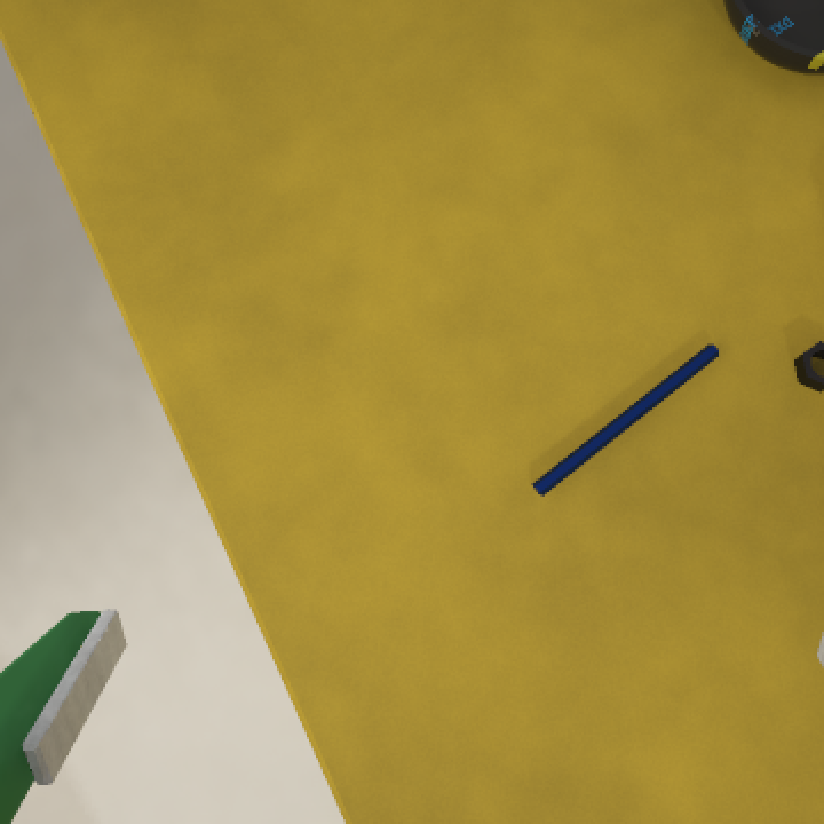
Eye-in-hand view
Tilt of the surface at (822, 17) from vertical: 90°
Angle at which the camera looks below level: 75°
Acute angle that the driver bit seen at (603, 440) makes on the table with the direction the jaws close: 39°
